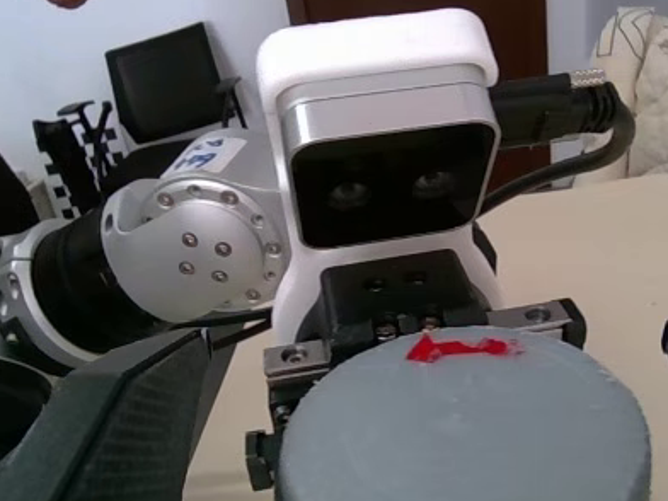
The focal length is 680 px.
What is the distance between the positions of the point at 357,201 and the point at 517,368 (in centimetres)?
6.1

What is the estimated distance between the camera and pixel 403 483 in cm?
7.4

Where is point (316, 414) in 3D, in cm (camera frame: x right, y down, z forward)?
(-0.2, 2.2, 8.8)

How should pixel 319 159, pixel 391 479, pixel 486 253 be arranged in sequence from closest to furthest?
1. pixel 391 479
2. pixel 319 159
3. pixel 486 253

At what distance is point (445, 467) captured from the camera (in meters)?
0.074

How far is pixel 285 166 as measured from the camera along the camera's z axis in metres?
0.129

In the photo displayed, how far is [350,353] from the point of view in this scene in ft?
0.473

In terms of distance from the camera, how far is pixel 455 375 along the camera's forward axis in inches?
3.46

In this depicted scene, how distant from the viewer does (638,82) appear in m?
1.169

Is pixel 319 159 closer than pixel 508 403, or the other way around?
pixel 508 403

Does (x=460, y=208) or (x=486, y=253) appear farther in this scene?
(x=486, y=253)

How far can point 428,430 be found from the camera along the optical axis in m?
0.080

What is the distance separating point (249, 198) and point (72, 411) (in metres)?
0.163

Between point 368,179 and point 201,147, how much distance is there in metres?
0.129

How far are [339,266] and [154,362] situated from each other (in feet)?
0.267

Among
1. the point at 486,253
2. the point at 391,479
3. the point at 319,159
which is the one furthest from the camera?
the point at 486,253

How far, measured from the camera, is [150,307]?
0.248 m

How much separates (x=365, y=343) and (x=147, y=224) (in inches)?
4.71

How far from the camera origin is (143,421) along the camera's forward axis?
78mm

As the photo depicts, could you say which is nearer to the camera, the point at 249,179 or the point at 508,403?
the point at 508,403

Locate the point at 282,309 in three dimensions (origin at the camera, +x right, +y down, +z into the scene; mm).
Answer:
(-13, 15, 172)

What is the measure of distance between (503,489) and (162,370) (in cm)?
4.3

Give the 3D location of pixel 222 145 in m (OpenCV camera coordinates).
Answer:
(-0.039, -0.037, 0.244)
